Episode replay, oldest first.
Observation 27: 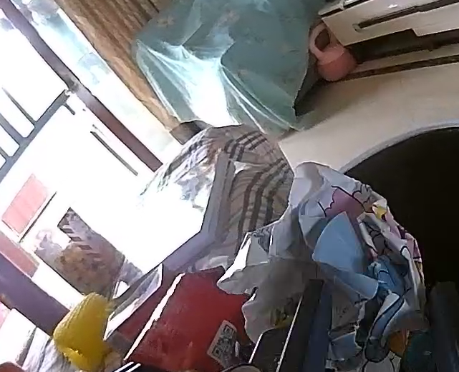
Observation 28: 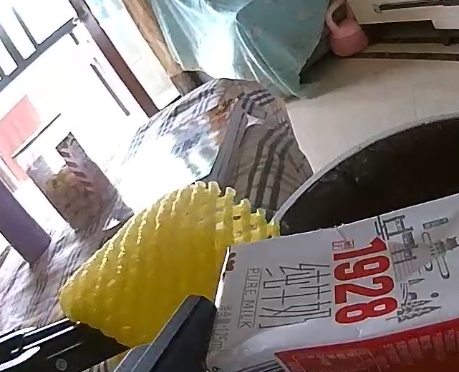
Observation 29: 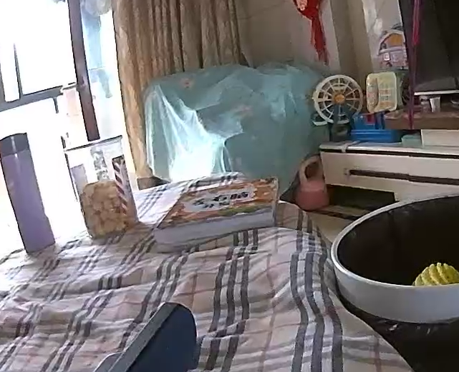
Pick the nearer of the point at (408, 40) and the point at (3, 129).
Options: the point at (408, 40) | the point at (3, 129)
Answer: the point at (408, 40)
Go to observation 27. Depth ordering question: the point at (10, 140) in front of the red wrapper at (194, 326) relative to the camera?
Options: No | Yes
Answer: No
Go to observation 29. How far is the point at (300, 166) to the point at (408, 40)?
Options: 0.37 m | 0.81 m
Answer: 0.81 m
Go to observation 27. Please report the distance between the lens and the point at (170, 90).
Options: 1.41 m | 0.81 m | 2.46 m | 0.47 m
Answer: 2.46 m
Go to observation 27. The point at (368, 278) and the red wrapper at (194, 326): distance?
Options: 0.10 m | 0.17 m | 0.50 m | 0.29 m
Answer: 0.10 m
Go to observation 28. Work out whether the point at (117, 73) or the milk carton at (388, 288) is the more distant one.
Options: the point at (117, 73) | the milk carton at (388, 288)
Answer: the point at (117, 73)
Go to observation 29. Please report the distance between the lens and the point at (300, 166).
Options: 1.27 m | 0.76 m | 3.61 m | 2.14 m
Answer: 2.14 m
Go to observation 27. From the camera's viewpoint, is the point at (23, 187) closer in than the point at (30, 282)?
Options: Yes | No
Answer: No
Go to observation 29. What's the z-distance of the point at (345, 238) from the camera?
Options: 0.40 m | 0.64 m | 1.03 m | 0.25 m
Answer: 0.40 m
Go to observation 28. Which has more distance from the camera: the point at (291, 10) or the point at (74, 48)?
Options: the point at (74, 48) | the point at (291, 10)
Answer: the point at (74, 48)
